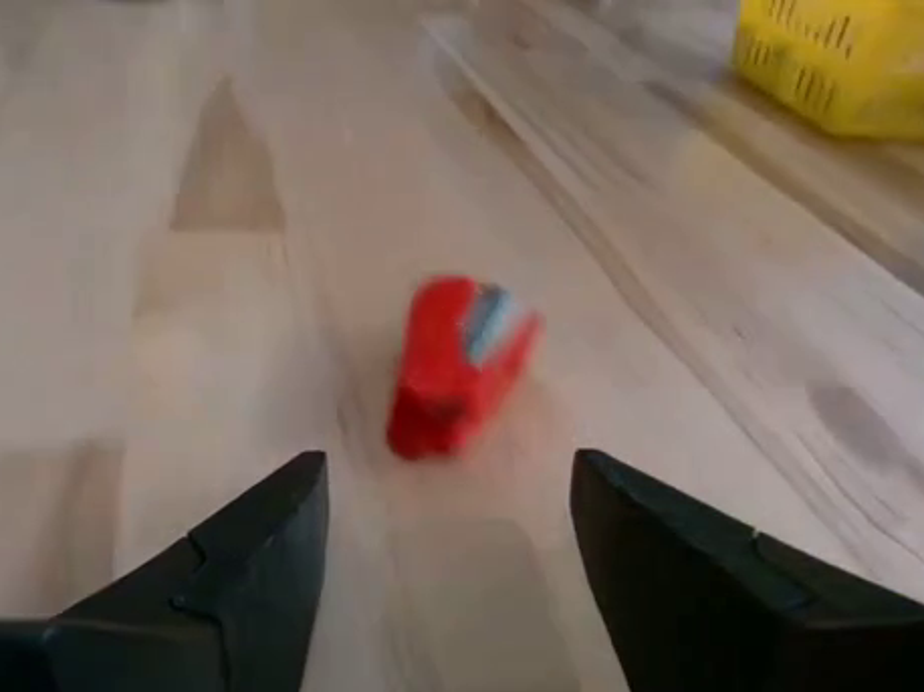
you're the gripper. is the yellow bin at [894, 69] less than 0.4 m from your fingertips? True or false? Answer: true
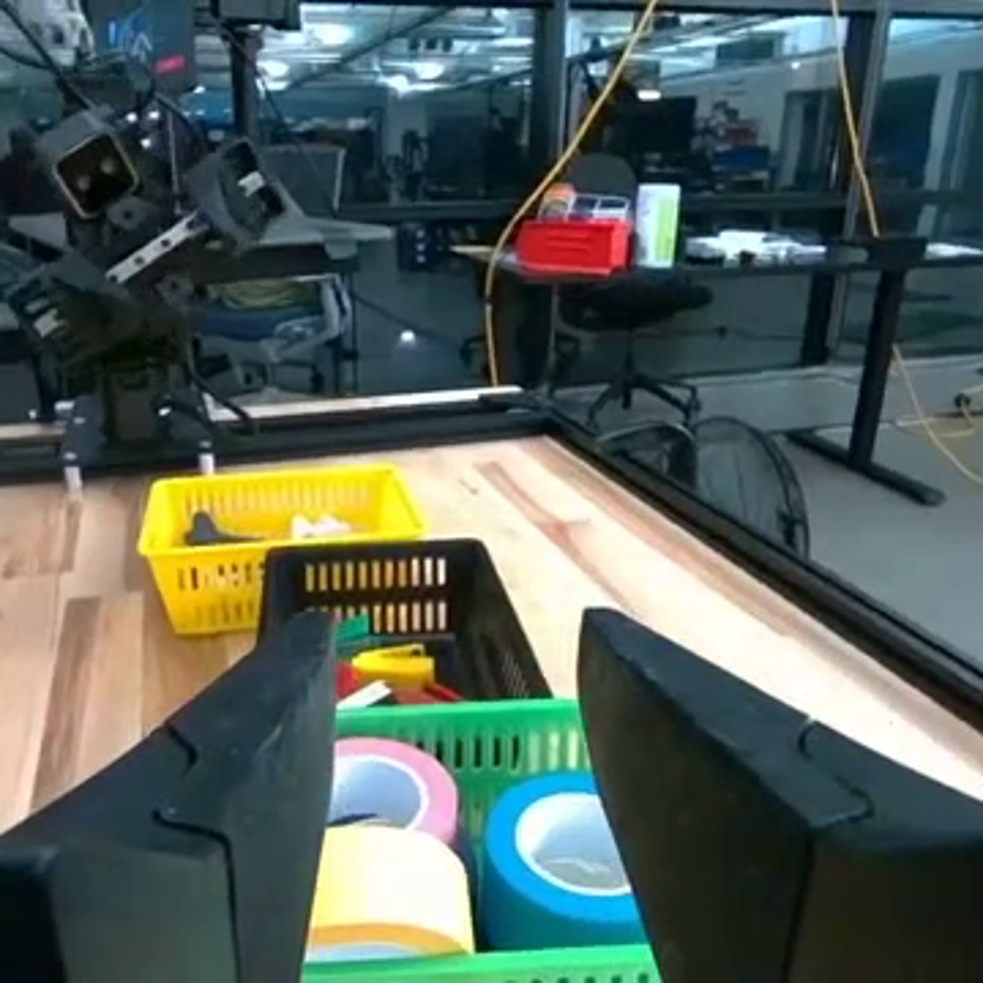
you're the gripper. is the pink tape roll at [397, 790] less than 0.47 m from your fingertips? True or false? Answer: true
